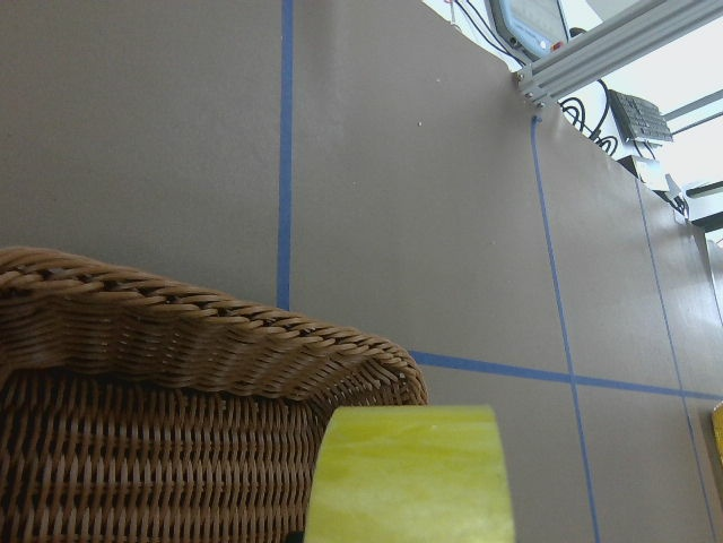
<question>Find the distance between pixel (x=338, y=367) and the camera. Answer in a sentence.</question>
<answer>I'd say 0.300 meters.</answer>
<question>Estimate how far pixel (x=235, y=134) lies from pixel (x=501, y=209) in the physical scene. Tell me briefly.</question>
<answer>Just about 0.335 meters.</answer>
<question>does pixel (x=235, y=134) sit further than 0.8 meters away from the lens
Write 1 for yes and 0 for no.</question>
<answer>0</answer>
